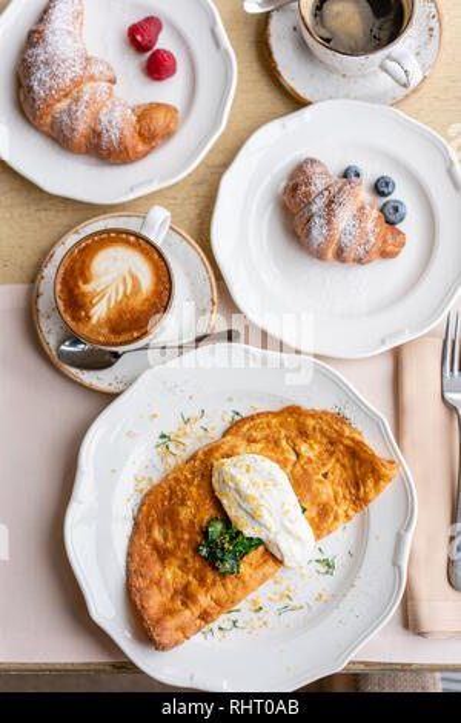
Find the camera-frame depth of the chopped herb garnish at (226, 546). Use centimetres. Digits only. 78.4
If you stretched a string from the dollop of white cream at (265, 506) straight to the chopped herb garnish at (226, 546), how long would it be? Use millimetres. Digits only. 43
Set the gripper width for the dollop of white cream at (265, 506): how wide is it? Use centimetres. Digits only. 5.2
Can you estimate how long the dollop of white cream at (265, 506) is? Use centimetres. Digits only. 9.8
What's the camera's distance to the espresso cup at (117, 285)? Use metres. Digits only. 0.785
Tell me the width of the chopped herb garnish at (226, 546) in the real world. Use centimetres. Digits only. 3.5
